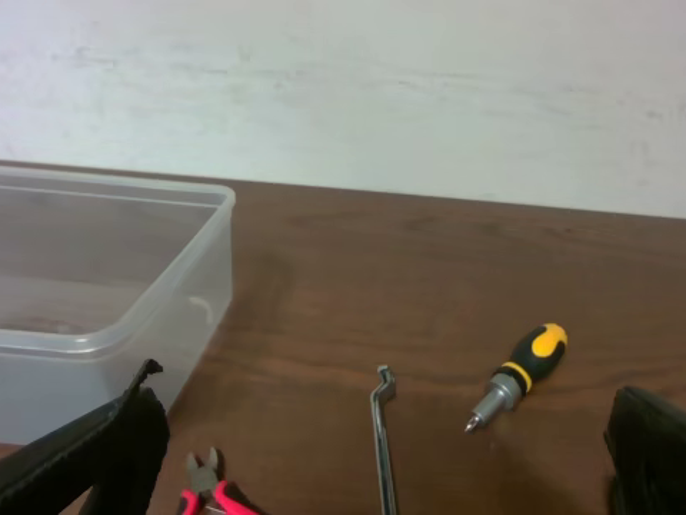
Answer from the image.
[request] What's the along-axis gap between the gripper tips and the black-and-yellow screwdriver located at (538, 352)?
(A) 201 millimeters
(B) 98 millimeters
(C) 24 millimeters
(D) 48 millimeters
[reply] (A) 201 millimeters
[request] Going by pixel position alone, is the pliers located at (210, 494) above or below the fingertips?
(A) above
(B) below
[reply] (B) below
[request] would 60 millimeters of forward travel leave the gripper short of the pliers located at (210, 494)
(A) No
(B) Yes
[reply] (B) Yes
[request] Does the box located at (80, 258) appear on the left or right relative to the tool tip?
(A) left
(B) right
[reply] (A) left
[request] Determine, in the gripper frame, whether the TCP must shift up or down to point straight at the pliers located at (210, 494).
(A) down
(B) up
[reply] (A) down
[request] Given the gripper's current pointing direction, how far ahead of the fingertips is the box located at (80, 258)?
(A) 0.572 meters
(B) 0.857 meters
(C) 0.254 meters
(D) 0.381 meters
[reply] (C) 0.254 meters
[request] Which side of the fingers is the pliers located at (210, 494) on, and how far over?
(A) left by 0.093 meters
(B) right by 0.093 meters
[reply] (A) left by 0.093 meters
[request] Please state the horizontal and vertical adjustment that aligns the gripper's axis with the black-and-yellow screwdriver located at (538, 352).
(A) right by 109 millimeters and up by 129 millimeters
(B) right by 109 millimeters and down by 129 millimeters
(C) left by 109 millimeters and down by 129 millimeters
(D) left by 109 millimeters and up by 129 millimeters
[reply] (B) right by 109 millimeters and down by 129 millimeters
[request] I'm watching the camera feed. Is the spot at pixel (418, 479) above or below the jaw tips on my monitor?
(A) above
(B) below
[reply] (B) below
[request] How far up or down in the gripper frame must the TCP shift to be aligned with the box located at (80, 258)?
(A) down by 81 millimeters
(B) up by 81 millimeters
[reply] (A) down by 81 millimeters
